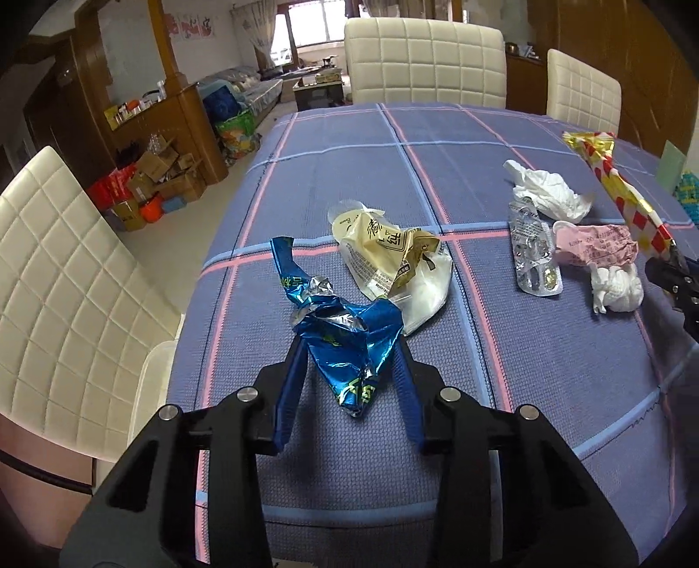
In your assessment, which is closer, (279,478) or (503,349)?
(279,478)

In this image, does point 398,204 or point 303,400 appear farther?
point 398,204

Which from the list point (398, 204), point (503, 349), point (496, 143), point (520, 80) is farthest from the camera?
point (520, 80)

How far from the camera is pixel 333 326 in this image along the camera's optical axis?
11.3 cm

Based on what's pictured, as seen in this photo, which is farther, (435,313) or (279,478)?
(435,313)

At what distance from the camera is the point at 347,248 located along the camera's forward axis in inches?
6.09

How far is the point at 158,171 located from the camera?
1546 millimetres

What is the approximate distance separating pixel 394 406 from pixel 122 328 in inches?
19.80

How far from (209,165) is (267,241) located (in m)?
2.129

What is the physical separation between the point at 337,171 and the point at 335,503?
0.269 meters

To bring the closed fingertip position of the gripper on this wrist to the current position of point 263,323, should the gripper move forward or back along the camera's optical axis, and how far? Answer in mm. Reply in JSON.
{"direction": "forward", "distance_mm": 24}

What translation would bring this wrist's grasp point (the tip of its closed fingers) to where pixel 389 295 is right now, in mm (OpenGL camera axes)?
(21, 28, -5)

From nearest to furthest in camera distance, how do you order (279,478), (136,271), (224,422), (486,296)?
(224,422) → (279,478) → (486,296) → (136,271)

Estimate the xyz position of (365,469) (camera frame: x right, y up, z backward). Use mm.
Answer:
(7, -84, -99)

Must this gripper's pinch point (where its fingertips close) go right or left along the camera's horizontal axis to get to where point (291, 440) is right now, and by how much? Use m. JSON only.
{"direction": "left", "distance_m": 0.027}

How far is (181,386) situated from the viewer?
13.1cm

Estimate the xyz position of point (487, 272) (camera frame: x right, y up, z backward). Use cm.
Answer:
(9.1, 0.6, -16.0)

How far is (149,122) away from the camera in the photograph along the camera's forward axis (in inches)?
54.82

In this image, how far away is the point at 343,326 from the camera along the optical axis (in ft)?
0.367

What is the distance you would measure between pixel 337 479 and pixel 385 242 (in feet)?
0.403

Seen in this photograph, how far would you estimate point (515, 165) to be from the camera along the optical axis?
0.671 feet

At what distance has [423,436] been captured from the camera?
6.4 cm

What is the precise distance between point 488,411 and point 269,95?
162.60 inches

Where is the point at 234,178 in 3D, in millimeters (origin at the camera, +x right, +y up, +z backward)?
(-921, 831, -1939)

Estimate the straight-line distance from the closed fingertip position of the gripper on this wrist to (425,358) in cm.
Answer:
4.0

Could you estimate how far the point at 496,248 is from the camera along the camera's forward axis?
172mm

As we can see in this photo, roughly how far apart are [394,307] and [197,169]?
7.404 feet
